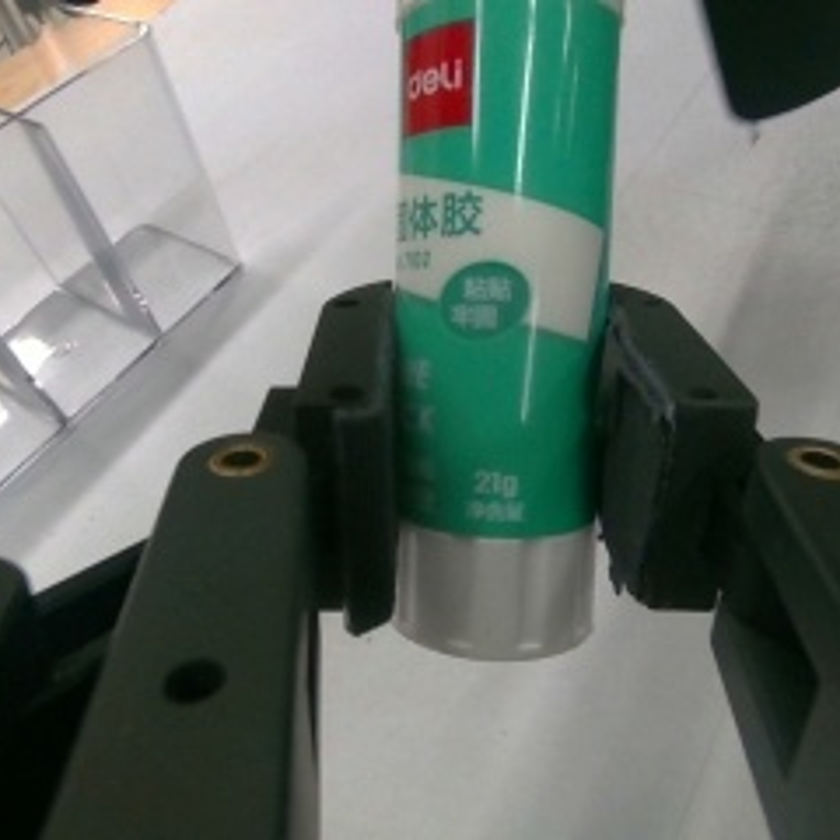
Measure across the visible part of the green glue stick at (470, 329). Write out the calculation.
Actual span ≈ 2.7 cm
Endpoints: (396, 328), (599, 331)
Span in the image = √((599 - 396)² + (331 - 328)²) = 203 px
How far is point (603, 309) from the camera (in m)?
0.105
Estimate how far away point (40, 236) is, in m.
0.204
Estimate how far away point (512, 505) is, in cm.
9.8
